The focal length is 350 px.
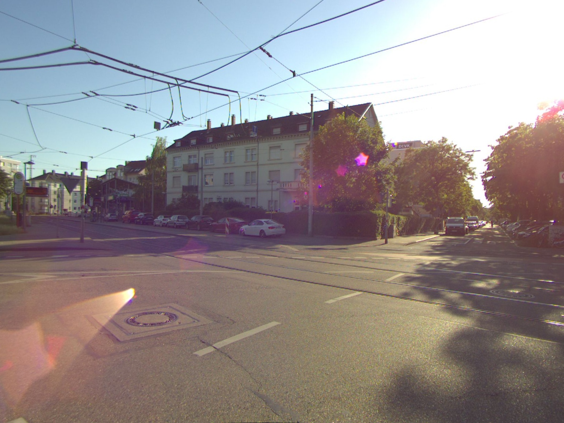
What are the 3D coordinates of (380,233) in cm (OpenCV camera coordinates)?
(749, 164, 2699)

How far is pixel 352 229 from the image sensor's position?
999 inches

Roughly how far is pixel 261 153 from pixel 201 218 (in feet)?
69.5

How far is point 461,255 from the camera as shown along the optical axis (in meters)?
15.3

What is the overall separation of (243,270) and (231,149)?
4883 centimetres

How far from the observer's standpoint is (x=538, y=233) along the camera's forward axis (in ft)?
76.8

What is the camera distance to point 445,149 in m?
58.7

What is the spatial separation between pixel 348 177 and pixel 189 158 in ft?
118

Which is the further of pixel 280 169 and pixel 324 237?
pixel 280 169

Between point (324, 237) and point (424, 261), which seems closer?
point (424, 261)

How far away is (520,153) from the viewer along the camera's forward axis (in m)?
23.7

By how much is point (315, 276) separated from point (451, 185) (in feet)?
187

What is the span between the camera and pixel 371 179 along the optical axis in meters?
31.5

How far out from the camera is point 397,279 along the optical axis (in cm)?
868

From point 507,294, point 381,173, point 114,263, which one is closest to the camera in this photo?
point 507,294

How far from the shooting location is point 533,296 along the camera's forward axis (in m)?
7.28

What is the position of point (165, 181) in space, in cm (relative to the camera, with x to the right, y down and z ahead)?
(-2180, -544, 6402)

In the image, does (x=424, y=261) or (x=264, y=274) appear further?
(x=424, y=261)

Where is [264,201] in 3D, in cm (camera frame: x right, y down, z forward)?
(-273, -152, 5299)

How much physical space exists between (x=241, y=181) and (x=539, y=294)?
1955 inches

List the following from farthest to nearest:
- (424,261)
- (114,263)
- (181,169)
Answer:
(181,169), (424,261), (114,263)

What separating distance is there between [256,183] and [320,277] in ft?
150

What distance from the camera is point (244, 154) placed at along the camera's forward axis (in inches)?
2170
